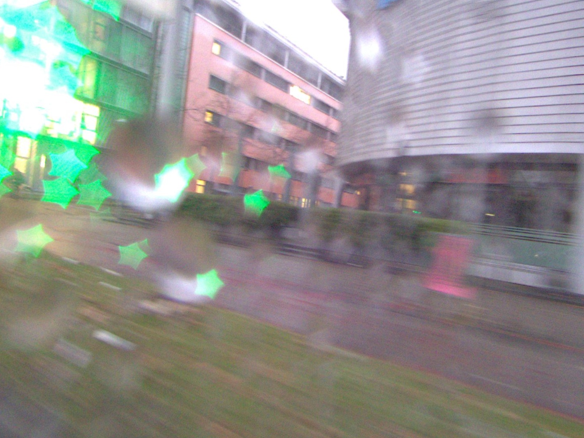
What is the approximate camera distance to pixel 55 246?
9.64 metres

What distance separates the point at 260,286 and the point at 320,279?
162 cm

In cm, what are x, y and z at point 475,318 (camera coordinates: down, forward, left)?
(154, 639, -296)

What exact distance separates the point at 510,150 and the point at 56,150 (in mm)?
31469

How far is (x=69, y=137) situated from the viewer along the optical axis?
32730 mm

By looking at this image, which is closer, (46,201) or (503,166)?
(503,166)

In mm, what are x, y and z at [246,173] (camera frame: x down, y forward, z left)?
(-5141, 48486, 5208)

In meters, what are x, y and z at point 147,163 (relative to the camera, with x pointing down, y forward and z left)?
(-4.77, 37.91, 12.94)

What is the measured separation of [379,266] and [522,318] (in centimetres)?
477

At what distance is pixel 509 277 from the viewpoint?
9623 mm

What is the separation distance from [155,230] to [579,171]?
48.0 ft

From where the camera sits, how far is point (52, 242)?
10263 millimetres

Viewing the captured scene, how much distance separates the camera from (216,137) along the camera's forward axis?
1736 inches

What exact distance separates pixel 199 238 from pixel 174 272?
6.71m

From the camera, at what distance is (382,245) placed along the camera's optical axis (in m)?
11.6

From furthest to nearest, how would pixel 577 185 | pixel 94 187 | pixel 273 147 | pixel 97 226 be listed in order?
pixel 273 147 → pixel 94 187 → pixel 97 226 → pixel 577 185

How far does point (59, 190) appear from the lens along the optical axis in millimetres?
32183

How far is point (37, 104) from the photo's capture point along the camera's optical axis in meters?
4.91

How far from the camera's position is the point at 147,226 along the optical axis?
1686 cm

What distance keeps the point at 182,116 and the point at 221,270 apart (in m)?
35.0

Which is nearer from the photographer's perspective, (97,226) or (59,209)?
(97,226)

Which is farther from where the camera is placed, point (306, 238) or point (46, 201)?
point (46, 201)

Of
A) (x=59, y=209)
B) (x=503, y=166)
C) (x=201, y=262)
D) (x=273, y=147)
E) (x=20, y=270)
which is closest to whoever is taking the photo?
(x=20, y=270)
